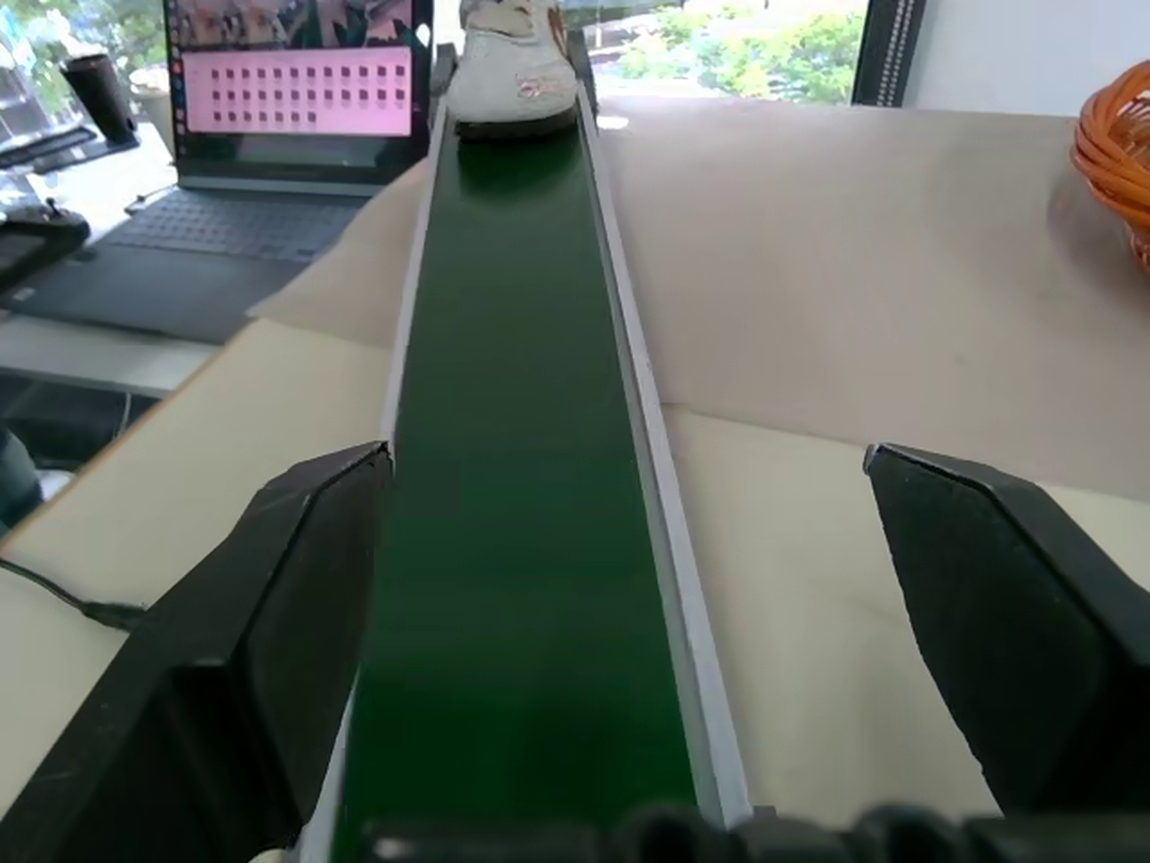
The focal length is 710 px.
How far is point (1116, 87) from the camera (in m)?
0.37
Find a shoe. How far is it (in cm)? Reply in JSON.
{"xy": [516, 67], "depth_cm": 40.4}
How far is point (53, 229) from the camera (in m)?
0.68
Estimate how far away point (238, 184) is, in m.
0.77
